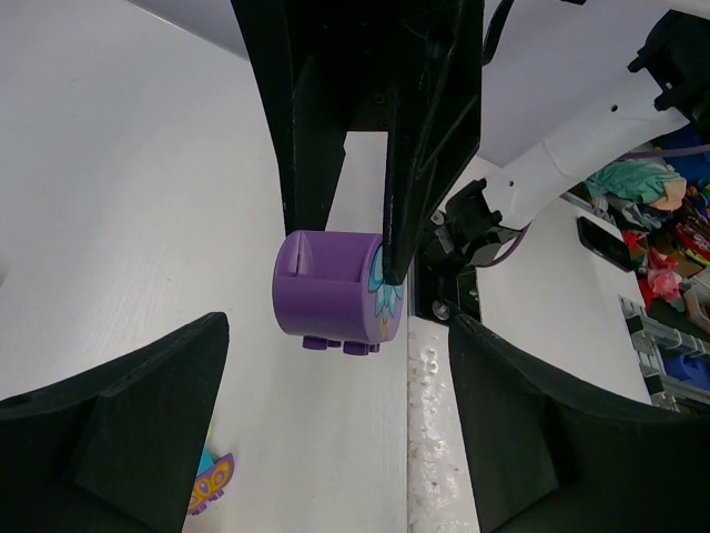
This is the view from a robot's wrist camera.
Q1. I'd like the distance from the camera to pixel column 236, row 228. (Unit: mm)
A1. 501 millimetres

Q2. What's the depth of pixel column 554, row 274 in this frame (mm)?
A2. 774 millimetres

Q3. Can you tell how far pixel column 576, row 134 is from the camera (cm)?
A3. 43.1 centimetres

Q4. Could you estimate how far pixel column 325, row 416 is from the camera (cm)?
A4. 44.6 centimetres

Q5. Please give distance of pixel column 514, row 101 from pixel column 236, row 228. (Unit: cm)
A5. 53.0 centimetres

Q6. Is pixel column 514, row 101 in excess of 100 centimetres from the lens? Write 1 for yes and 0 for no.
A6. 0

